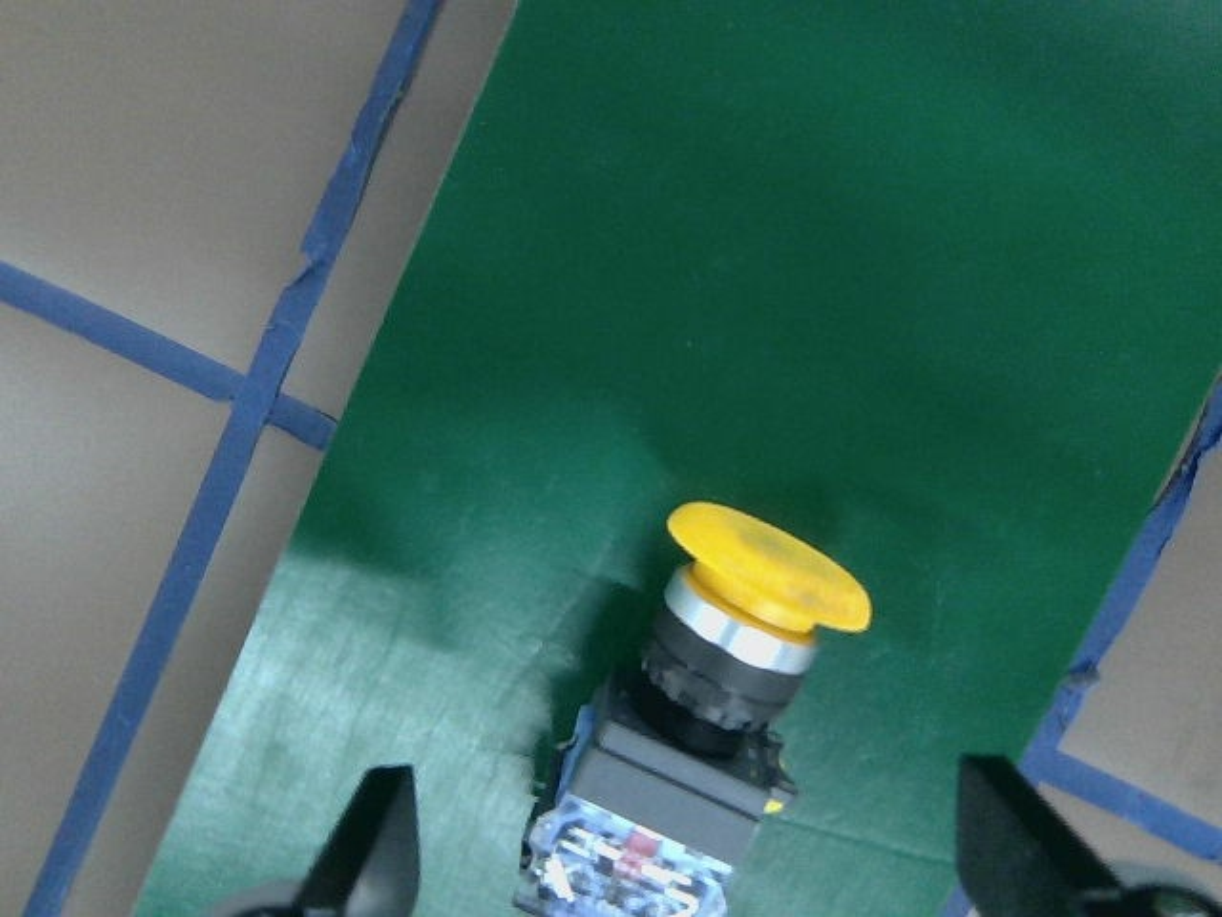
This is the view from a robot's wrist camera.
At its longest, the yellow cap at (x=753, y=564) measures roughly 0.039m.
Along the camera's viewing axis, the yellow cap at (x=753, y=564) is 0.156m out.
